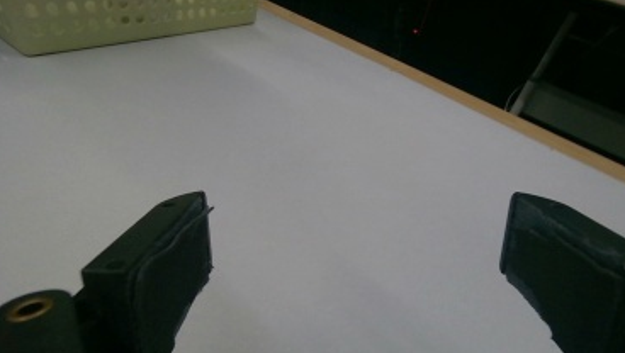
Q: The basket @ (118, 16) vs the point at (34, 177), which is nearer the lens? Answer in a sentence.
A: The point at (34, 177) is nearer.
Q: What is the depth value of the point at (573, 39) in cm? Tell me briefly.
A: 138.0 cm from the camera.
Q: Pick the farther one: the point at (357, 29) or the point at (330, 229). Answer in a sentence.
A: The point at (357, 29), it's more distant.
Q: What is the depth value of the point at (525, 250) in cm? Tell me briefly.
A: Around 8.7 cm.
Q: Is the point at (620, 119) in excess of 65 cm from the lens? (Y/N)
A: Y
Q: Camera distance of the point at (63, 14) in cm? Tell me briefly.
A: Close to 32.0 cm.
